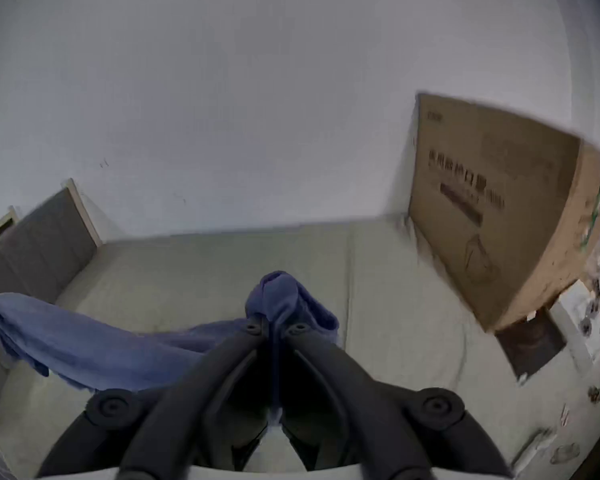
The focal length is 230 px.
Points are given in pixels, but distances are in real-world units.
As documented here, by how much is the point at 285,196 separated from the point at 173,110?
519 millimetres

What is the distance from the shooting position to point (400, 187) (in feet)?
2.769

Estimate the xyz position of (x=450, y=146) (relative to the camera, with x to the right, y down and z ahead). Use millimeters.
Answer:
(454, -260, 542)

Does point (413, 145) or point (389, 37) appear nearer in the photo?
point (389, 37)

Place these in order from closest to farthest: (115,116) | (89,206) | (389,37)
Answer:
(389,37) < (115,116) < (89,206)

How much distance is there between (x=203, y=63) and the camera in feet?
1.731

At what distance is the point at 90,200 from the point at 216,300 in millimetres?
851

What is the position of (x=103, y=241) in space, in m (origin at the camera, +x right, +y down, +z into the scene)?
(-1.017, 0.028, 0.886)

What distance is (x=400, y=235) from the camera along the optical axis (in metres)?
0.780

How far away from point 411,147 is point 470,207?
0.355m

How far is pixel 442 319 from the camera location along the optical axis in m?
0.485

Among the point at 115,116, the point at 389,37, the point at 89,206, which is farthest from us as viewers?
the point at 89,206

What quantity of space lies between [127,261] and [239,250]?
49.2 centimetres

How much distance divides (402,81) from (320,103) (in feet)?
1.010

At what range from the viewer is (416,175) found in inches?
30.98

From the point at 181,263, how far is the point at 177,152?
0.404 metres

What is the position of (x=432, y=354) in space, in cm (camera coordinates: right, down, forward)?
(29.8, 25.6, 41.5)

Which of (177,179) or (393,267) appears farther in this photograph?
(177,179)

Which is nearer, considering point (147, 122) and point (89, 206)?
point (147, 122)

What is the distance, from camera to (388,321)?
50.5 cm

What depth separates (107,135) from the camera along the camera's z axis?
608mm

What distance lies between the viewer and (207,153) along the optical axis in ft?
2.339

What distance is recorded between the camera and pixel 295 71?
57.9 cm
